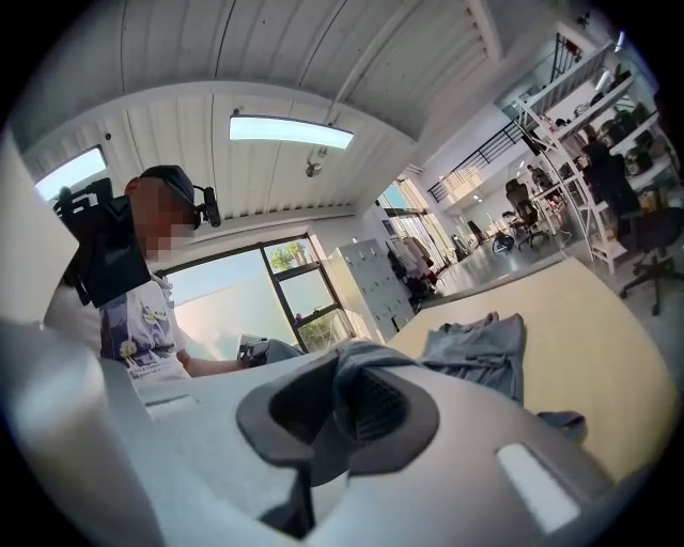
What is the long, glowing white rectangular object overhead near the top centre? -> A ceiling light
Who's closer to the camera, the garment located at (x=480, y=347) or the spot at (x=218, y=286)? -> the garment located at (x=480, y=347)
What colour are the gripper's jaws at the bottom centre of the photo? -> Black
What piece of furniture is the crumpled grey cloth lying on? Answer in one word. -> Table
